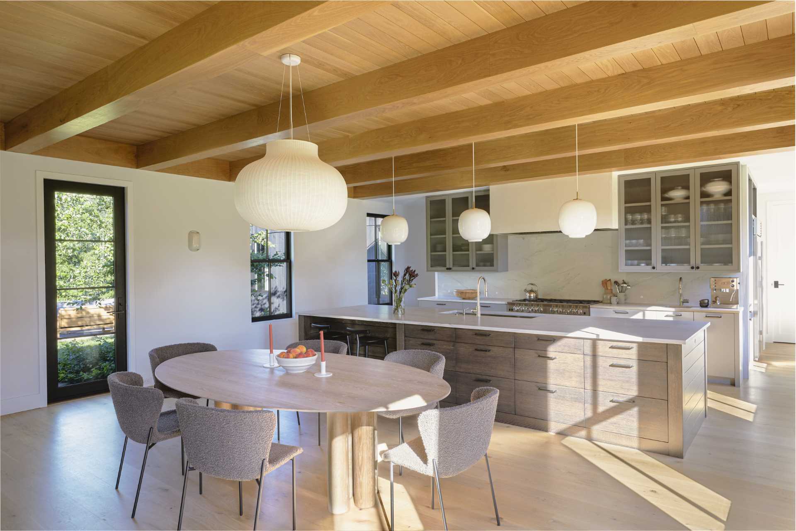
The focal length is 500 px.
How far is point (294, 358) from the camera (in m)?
3.039
